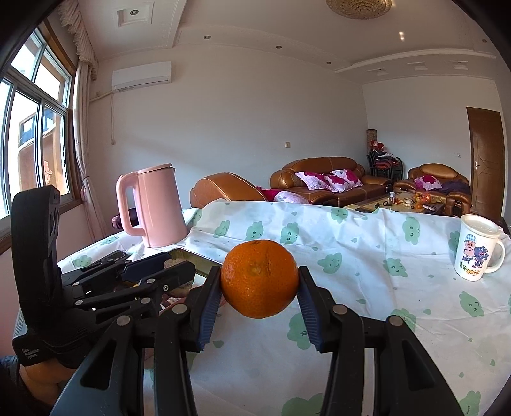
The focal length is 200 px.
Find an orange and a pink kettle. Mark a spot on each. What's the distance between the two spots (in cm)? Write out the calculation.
Orange: pixel (259, 272), depth ≈ 10.1 cm
Pink kettle: pixel (162, 227), depth ≈ 48.0 cm
Offset across the image ≈ 25.6 cm
Depth offset = 48.0 − 10.1 = 37.9 cm
Straight-line distance = √(offset across the image² + depth offset²) = √(25.6² + 37.9²) = 45.7 cm
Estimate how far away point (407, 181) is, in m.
2.665
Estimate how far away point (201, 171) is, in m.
2.430
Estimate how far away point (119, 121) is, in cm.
175.7
